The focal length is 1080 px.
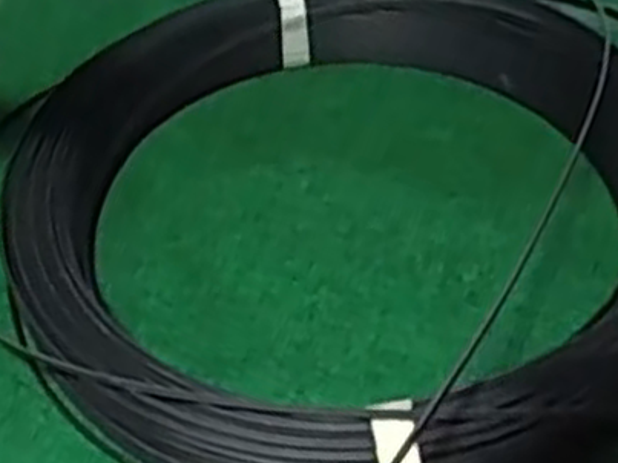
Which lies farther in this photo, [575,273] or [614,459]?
[575,273]

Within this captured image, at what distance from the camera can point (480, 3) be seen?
1.864ft

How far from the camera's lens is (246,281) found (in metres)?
0.511

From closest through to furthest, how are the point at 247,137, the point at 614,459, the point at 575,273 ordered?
the point at 614,459 → the point at 575,273 → the point at 247,137

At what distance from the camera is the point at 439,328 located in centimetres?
49.0

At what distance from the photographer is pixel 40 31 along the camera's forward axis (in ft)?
2.103

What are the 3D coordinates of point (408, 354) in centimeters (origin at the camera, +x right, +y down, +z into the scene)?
(4.3, 5.4, 48.0)

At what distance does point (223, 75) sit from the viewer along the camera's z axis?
59.4cm

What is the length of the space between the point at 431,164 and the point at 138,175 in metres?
0.151

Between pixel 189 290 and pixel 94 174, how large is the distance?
74mm

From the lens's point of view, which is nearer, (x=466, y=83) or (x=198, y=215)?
(x=198, y=215)

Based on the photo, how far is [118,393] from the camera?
0.414m

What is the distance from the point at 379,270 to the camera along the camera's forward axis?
0.515m

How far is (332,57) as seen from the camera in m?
0.606

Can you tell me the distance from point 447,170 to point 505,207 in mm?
35

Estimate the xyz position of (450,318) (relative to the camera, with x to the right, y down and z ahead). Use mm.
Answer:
(63, 39, 495)

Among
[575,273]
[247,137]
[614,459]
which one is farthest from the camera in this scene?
[247,137]

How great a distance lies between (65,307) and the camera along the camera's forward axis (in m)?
0.445

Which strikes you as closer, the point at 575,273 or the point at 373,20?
the point at 575,273

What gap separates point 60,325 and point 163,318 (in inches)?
2.76

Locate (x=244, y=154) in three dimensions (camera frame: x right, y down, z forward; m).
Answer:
(-0.034, -0.041, 0.566)

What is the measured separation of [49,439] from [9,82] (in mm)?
240

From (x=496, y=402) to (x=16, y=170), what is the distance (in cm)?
23.8
